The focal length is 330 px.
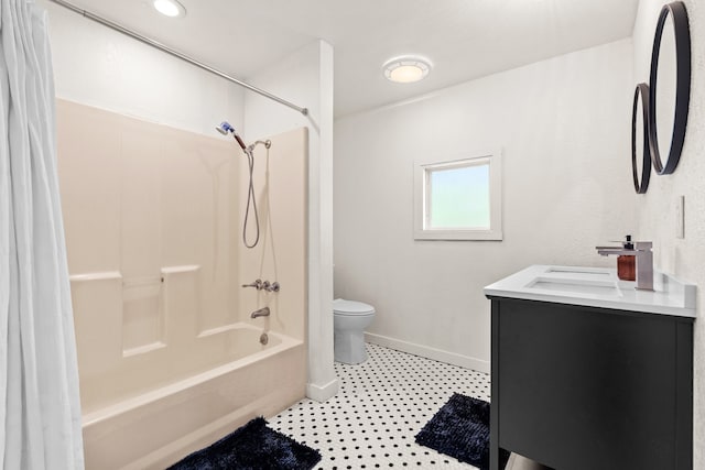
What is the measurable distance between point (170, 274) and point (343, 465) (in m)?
1.64

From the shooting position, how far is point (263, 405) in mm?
1934

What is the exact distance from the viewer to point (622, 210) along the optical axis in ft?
6.96

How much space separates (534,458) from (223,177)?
2.54m

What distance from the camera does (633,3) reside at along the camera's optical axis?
183 cm

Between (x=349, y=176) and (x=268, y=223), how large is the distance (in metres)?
1.26

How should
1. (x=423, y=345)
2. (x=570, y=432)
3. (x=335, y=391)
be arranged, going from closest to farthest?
(x=570, y=432)
(x=335, y=391)
(x=423, y=345)

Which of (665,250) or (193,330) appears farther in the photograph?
(193,330)

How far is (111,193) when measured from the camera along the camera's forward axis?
2.02 metres

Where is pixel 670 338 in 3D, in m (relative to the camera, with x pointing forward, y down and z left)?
(1.04, 0.32, -0.99)

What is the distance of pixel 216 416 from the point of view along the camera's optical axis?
5.59ft

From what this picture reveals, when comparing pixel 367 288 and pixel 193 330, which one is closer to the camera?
pixel 193 330

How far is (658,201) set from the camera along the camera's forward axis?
139 cm

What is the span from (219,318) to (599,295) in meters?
2.40

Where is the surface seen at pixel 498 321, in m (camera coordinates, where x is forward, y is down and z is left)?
(1.37, 0.36, -0.60)

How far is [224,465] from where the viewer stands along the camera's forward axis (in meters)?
1.54

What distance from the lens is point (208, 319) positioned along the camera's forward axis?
2512 millimetres

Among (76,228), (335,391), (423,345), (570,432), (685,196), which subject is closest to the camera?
(685,196)

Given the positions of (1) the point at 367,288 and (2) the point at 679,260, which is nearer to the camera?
(2) the point at 679,260

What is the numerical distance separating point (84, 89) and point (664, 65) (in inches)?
109

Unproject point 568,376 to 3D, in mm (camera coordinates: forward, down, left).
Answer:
(1223, 521, -793)

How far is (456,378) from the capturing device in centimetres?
252

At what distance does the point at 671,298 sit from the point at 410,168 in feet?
7.10
